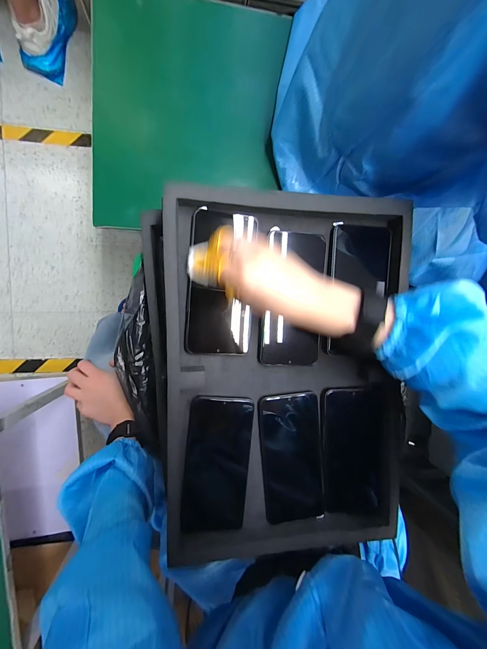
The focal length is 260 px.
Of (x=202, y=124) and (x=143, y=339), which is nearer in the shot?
(x=143, y=339)

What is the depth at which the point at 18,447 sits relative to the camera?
838 mm

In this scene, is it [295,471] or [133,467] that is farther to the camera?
[295,471]

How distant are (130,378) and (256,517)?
0.25 metres

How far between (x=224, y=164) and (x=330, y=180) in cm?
20.5

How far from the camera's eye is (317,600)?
247 millimetres

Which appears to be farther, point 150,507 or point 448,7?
point 150,507

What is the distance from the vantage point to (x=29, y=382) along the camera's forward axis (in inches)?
31.77

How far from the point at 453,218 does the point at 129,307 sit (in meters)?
0.53

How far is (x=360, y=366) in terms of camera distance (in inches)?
13.46

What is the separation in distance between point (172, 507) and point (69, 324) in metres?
0.83

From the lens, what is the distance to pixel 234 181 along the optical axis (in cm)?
50.4

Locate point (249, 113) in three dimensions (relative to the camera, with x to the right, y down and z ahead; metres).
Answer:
(0.011, -0.392, 0.490)

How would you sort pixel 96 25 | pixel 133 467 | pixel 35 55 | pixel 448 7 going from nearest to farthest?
pixel 448 7, pixel 133 467, pixel 96 25, pixel 35 55

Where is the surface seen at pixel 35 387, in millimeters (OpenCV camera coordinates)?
(-633, 190, 800)

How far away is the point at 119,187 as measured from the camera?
461 millimetres

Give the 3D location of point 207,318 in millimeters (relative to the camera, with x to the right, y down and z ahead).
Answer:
(-43, -7, 319)

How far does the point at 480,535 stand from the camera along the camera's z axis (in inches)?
8.15

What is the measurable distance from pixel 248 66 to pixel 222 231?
460 millimetres

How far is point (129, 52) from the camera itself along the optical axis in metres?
0.44

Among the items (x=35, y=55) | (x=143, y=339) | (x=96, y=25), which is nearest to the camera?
(x=143, y=339)

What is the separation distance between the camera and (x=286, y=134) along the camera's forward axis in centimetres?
43.8

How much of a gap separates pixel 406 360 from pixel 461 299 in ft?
0.22
